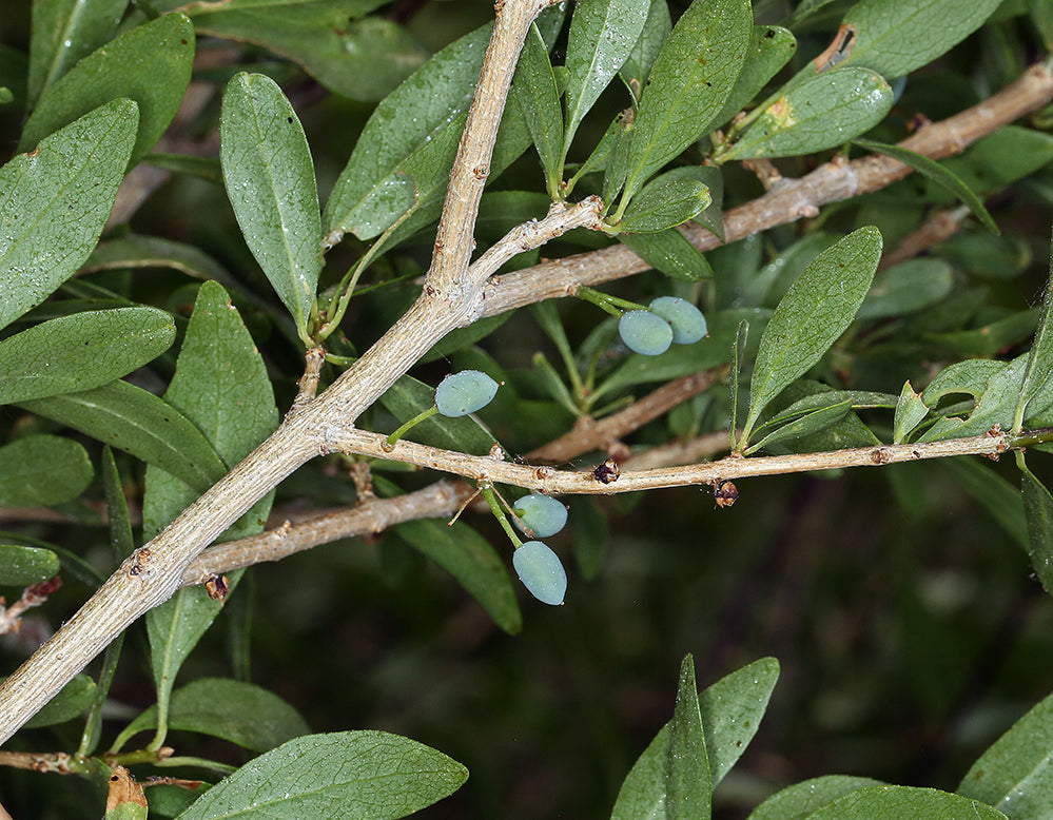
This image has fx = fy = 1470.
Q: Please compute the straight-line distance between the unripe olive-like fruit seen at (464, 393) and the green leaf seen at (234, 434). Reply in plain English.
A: It's about 3.2 centimeters.
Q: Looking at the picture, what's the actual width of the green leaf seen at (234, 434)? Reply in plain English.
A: Something like 1.5 centimeters.
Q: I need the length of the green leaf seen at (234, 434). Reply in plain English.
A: I'd say 5.3 centimeters.
